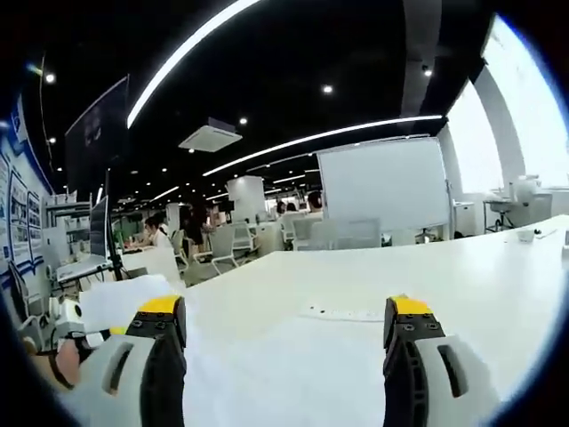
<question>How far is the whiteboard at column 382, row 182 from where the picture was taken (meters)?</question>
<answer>roughly 1.088 meters</answer>
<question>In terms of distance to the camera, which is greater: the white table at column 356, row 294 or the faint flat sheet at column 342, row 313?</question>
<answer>the white table</answer>
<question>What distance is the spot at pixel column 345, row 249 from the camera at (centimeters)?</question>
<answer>roughly 104.3 centimeters</answer>
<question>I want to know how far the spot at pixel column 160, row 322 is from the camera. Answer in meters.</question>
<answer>roughly 0.072 meters</answer>
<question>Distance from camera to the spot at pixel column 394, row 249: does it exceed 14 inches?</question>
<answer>yes</answer>
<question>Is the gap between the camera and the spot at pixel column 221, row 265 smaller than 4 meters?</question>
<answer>yes</answer>
